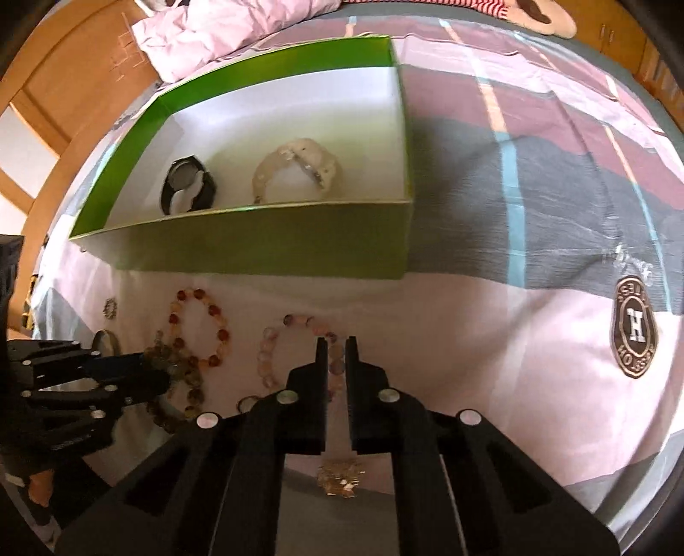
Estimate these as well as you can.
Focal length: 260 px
1. how far between the gold charm at (342, 477) and the patterned bedsheet at (535, 193)
(in millimeters)
Roughly 228 mm
2. Give me the range from the camera to the black watch at (188, 188). (in millimeters)
Roughly 220 mm
3. How much distance lies between the green box at (265, 248) and the point at (372, 279), point to point in millimeters?
Roughly 64 mm
4. How far is the patterned bedsheet at (535, 193) from me, looking through this camera in millimeters?
Roughly 153 mm
5. Which object, the gold charm at (342, 477) or the point at (331, 321), has more distance to the camera?
The point at (331, 321)
